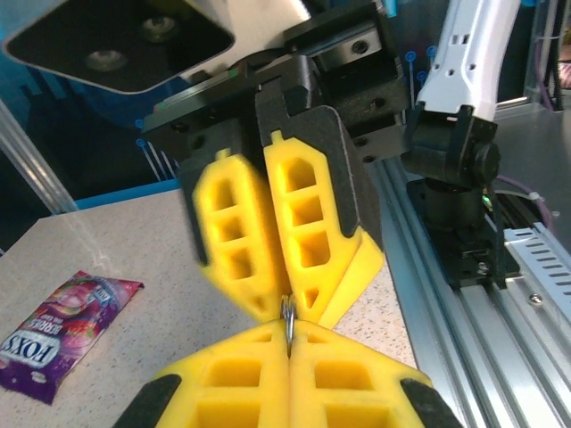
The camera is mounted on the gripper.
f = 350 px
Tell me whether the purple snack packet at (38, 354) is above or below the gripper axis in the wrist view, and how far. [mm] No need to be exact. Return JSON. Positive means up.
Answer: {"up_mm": -253}
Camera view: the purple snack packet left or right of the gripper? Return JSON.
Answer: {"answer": "left"}
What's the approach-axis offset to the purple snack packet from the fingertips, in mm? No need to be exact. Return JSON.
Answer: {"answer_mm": 207}
